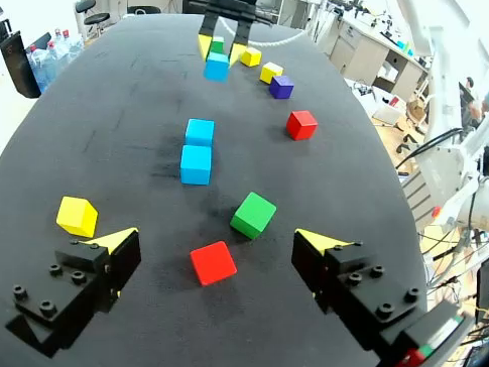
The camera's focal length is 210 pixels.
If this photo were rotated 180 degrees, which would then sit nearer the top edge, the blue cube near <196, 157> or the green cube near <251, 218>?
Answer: the green cube
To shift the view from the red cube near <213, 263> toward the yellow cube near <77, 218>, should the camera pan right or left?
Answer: left
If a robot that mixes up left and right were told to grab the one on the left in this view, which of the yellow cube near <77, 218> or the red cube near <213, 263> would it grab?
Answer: the red cube
